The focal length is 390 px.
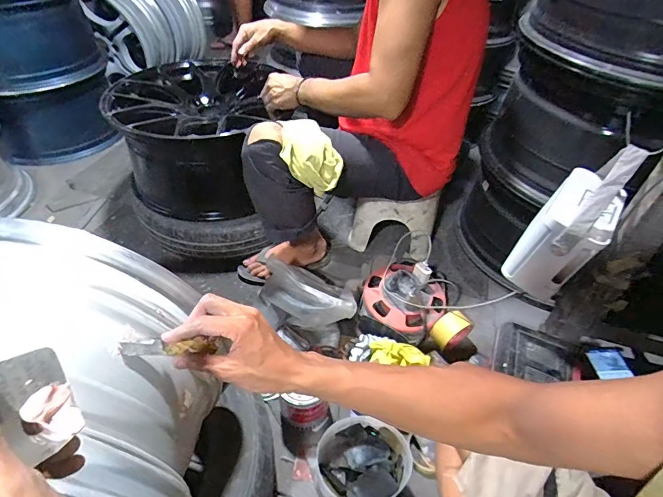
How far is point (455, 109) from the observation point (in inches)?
33.53

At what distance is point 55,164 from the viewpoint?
135.8 centimetres

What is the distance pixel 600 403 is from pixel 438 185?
69.7cm

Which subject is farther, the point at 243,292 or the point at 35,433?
the point at 243,292

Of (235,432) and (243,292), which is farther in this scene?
(243,292)

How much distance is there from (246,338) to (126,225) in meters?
0.913

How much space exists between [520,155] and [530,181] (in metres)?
0.064

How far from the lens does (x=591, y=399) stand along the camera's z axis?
30.7 centimetres

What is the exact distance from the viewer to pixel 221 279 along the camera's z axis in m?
1.078

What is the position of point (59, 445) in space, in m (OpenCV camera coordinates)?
(-0.162, 0.117, 0.230)

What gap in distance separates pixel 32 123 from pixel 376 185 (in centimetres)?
123.1

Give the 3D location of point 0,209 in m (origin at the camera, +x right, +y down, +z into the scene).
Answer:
(-1.025, -0.120, 1.199)

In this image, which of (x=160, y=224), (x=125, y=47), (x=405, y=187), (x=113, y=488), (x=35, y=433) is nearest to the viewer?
(x=35, y=433)

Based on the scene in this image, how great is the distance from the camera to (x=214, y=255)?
105.9 centimetres

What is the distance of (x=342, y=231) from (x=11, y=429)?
1.048 meters

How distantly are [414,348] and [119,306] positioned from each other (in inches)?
25.04

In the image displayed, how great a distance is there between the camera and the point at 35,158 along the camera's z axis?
1363mm

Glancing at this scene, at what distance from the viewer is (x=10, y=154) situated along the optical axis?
4.310ft

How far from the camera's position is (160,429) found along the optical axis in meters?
0.423

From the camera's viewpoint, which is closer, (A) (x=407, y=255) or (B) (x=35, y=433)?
(B) (x=35, y=433)

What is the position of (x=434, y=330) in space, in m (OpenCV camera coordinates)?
(0.245, 0.195, 0.919)

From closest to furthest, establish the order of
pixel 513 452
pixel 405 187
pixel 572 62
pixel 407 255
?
1. pixel 513 452
2. pixel 572 62
3. pixel 405 187
4. pixel 407 255

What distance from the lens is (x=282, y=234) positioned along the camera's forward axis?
35.44 inches
